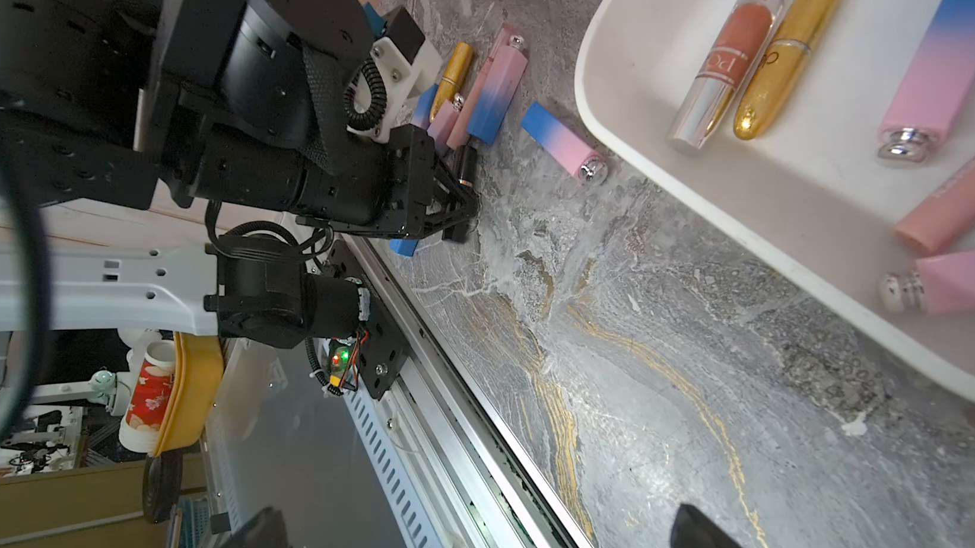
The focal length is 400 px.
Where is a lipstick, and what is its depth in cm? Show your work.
Location: (750, 22)
Edges: (706, 59), (744, 79)
Size in the image = √((744 - 706)² + (79 - 59)²) = 43 px
True size ≈ 2.2 cm
Distance from the camera = focal length × true size / size in the image = 400 × 2.2 / 43 = 20.5 cm
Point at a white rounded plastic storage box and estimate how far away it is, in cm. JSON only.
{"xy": [798, 193], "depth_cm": 19.7}
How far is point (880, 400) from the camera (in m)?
0.171
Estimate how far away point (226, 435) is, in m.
0.698
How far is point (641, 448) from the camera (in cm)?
23.6
